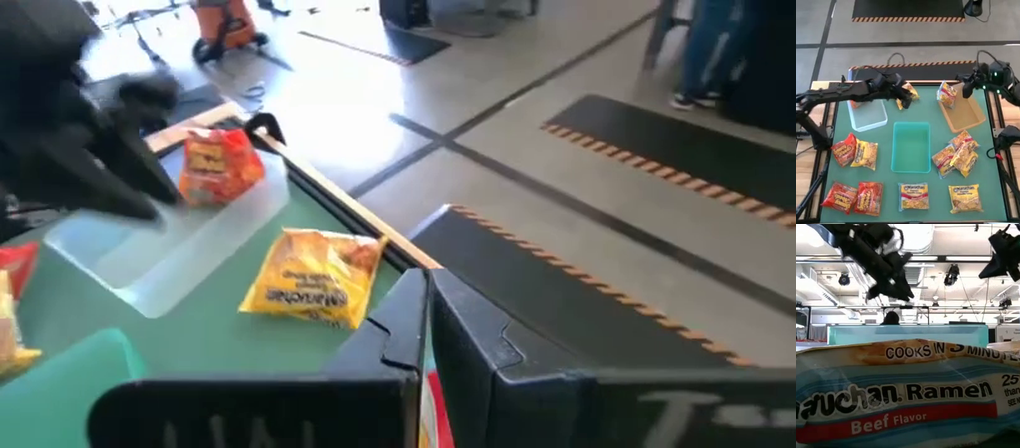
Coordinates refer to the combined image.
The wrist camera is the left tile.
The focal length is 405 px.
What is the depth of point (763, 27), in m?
1.784
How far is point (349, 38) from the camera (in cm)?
351.2
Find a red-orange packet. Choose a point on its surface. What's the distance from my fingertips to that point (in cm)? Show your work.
Where the fingertips would meet: pixel (433, 292), depth ~ 10.9 cm
Red-orange packet: pixel (218, 168), depth ~ 56.9 cm
Ahead = object depth - fingertip depth = 56.9 - 10.9 = 46.0 cm
Right of the fingertips ~ -25.9 cm
Down from the fingertips ~ -9.7 cm
Total distance = sqrt(ahead**2 + right**2 + down**2) = sqrt(46.0**2 + (-25.9)**2 + (-9.7)**2) = 53.7 cm
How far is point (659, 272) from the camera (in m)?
1.456
